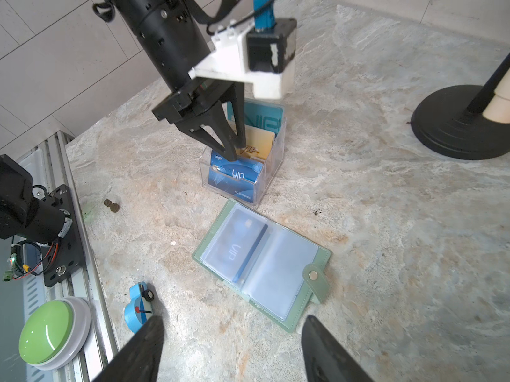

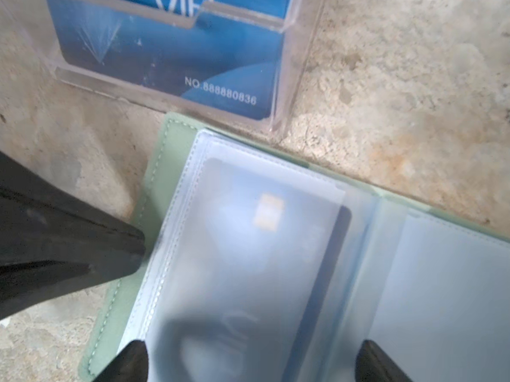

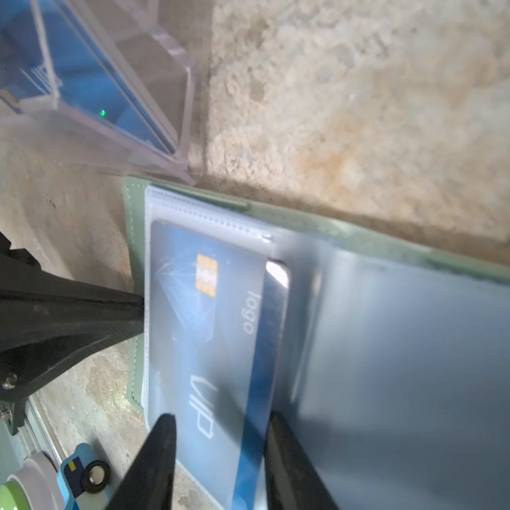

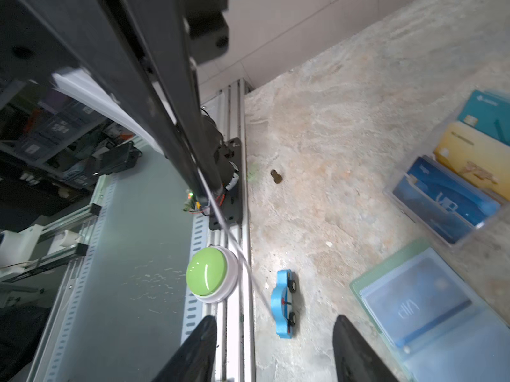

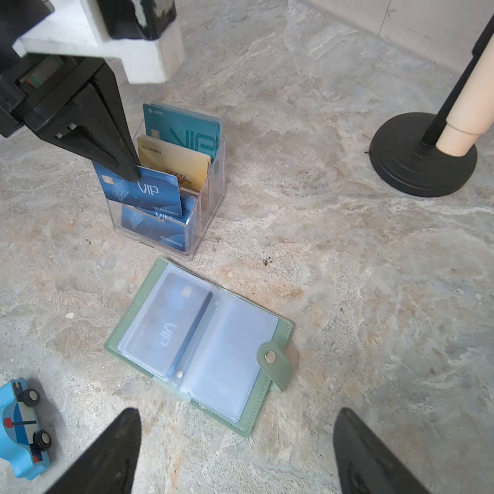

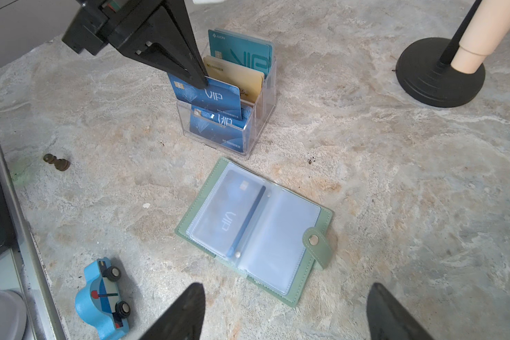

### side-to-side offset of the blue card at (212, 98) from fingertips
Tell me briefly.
Approximately 7.7 centimeters left.

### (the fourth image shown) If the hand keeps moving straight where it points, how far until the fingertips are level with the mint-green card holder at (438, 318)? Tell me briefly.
The mint-green card holder at (438, 318): 8.5 centimeters.

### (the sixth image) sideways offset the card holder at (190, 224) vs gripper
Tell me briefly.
Looks like 10.3 centimeters left.

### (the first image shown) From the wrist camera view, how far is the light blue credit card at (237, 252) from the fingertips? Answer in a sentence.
The fingertips are 19.9 centimeters from the light blue credit card at (237, 252).

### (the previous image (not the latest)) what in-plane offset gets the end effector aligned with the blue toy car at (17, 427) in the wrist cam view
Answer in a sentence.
Shift it 17.5 centimeters left and 12.7 centimeters down.

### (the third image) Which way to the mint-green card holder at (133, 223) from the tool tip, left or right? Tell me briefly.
Left, no doubt.

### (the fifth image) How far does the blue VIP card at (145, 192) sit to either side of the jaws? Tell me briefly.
Maybe 8.2 centimeters left.

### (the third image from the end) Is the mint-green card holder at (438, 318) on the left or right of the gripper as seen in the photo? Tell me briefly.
Right, as far as I can tell.

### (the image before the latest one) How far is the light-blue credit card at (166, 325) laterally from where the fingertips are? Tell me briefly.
6.1 centimeters left or so.

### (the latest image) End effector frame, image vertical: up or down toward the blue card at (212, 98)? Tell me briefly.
Up.

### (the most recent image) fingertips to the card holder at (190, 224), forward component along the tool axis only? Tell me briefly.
The card holder at (190, 224): 15.6 centimeters.

